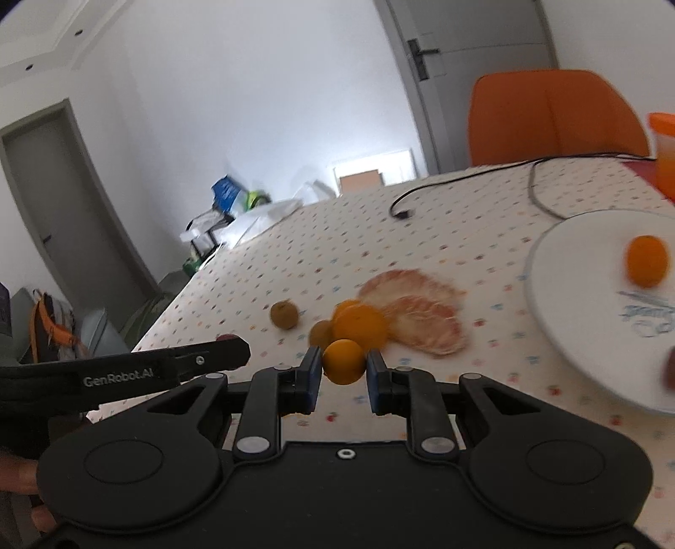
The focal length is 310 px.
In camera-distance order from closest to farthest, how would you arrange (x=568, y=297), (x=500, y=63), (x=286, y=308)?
(x=568, y=297)
(x=286, y=308)
(x=500, y=63)

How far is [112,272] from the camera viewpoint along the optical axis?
2.10 metres

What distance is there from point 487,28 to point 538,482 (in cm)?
179.6

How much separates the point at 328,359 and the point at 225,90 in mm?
2006

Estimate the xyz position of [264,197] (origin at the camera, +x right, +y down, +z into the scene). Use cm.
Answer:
(-52.7, -51.7, 191.8)

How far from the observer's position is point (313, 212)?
1.777 feet

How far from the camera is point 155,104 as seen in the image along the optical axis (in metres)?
1.68

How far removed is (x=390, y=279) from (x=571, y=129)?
0.66 m

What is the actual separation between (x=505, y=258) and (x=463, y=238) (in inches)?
2.33

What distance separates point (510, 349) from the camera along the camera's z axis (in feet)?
0.61

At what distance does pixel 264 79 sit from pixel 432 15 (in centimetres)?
99.6

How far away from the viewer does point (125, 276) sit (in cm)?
220.7

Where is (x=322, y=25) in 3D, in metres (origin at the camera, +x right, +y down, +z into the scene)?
(-0.132, -1.342, 1.266)

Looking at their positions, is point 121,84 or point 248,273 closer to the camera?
point 248,273

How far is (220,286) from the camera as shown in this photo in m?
0.41

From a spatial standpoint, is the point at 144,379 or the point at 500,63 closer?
the point at 144,379

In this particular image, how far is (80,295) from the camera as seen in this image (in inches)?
70.99

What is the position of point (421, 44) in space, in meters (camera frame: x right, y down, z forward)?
(0.377, -1.176, 1.234)

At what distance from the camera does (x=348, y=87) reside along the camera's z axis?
1463 mm

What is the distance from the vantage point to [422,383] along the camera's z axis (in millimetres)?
87

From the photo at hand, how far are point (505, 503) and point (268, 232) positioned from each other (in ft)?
1.75

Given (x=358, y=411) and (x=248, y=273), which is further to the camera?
(x=248, y=273)

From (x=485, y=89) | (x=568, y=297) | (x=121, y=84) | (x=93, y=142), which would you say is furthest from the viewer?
(x=93, y=142)
